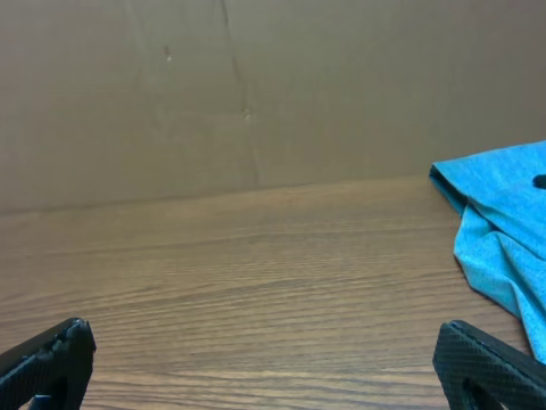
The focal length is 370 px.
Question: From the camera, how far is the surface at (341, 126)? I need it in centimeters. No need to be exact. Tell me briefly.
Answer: Maybe 59cm.

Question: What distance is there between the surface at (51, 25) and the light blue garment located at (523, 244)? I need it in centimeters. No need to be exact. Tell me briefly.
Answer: Close to 68cm.

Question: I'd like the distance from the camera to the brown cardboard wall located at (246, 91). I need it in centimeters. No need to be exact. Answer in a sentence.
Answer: The camera is 57cm from the brown cardboard wall located at (246, 91).

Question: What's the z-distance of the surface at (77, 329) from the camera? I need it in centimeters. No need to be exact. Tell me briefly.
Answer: 9cm, roughly.

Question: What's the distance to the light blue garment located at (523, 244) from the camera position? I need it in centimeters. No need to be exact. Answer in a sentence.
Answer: Its depth is about 35cm.

